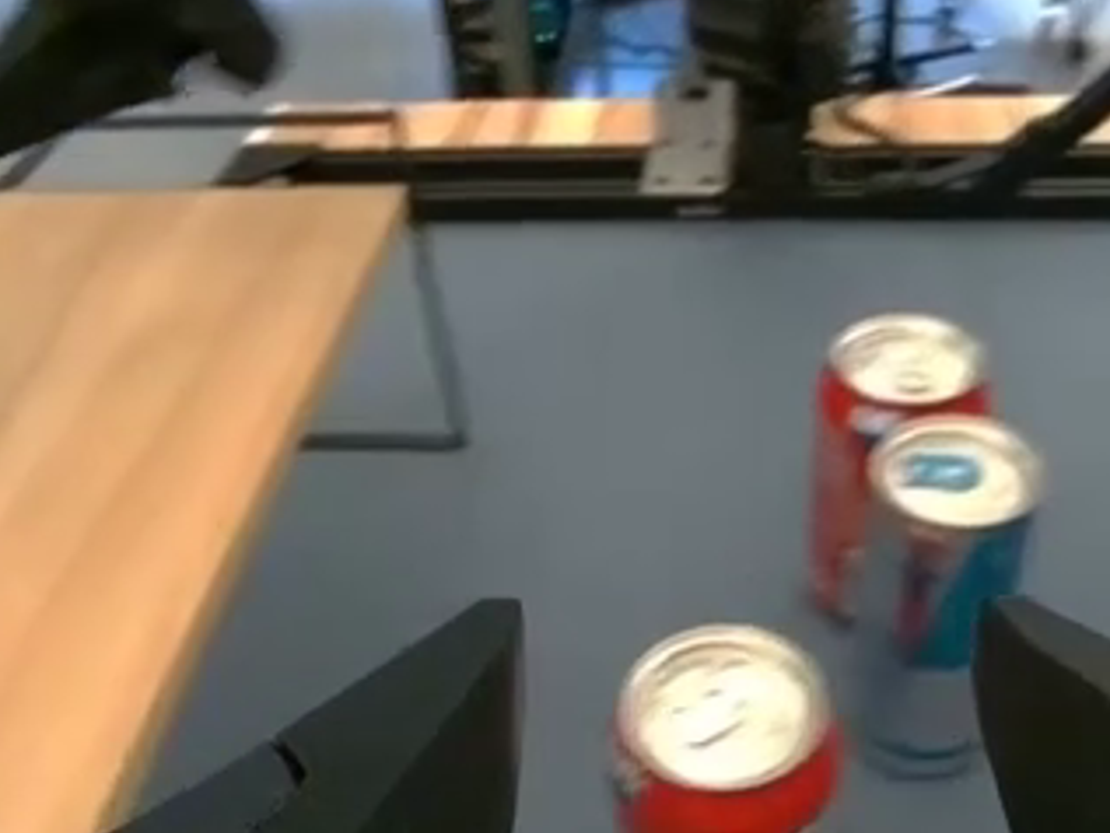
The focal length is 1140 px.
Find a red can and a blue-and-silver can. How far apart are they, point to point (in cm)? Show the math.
Red can: at (730, 775), depth ≈ 29.8 cm
Blue-and-silver can: at (940, 589), depth ≈ 36.6 cm
Gap in the image plane ≈ 8.3 cm
Depth gap = 36.6 - 29.8 = 6.8 cm
Total distance = √(gap in the image plane² + depth gap²) = √(8.3² + 6.8²) = 10.7 cm
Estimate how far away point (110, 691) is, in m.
0.290
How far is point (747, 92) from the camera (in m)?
0.731
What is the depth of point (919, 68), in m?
2.780
